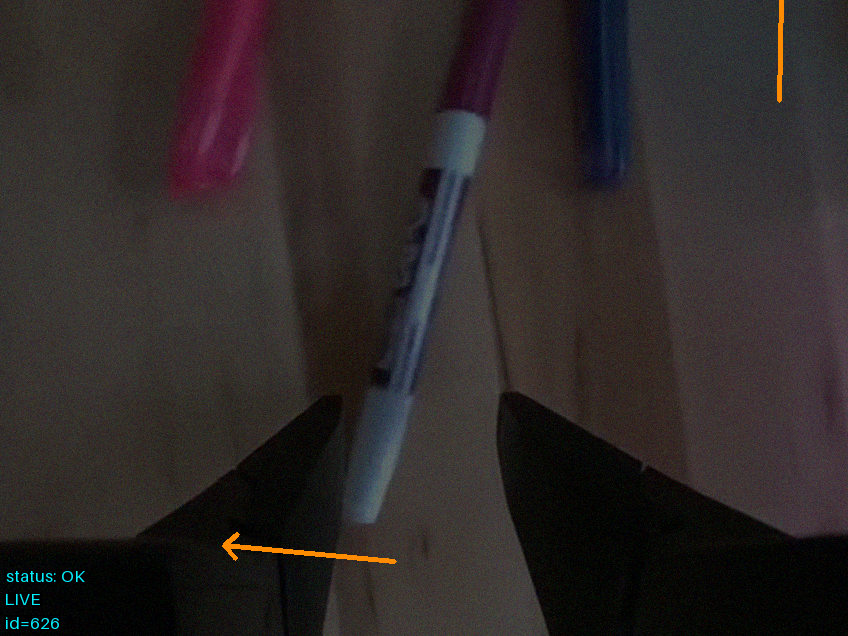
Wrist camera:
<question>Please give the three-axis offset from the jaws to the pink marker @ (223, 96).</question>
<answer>Go 4.2 centimeters to the left, 5.7 centimeters up and 3.2 centimeters forward.</answer>
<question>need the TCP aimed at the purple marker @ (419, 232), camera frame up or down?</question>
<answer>It has to go up to point at the purple marker @ (419, 232).</answer>
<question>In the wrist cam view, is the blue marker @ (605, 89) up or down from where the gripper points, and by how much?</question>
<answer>Nudge it 5.9 centimeters up.</answer>
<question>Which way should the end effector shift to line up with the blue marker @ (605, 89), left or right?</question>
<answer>For the blue marker @ (605, 89), it's right.</answer>
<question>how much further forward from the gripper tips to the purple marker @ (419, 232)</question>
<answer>2.8 centimeters ahead.</answer>
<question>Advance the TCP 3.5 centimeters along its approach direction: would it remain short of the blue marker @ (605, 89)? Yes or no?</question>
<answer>yes</answer>
